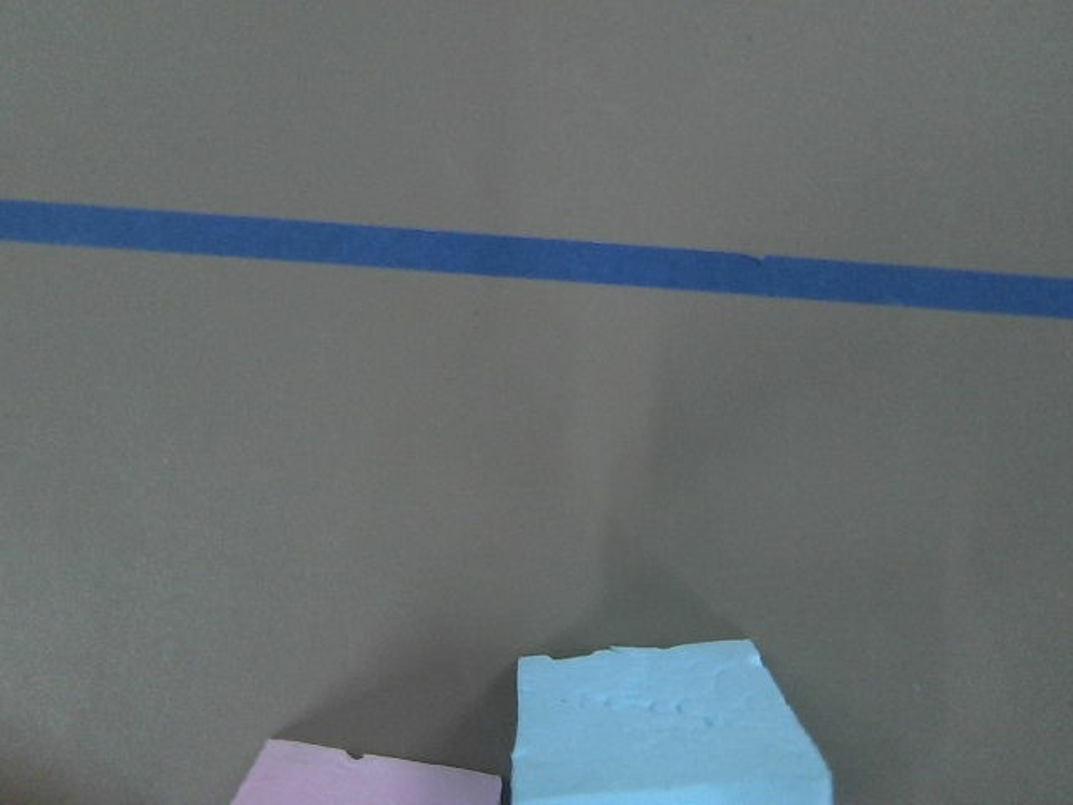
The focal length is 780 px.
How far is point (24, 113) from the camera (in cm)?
18.8
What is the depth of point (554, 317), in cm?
19.4
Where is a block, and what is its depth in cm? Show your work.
Pixel: (688, 725)
Edges: (518, 722), (797, 722)
Size in pixels = 797 - 518 = 279 px
Actual size ≈ 5.9 cm
Distance from the camera = focal length * actual size / size in pixels = 780 * 5.9 / 279 = 16.5 cm
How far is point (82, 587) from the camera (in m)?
0.203
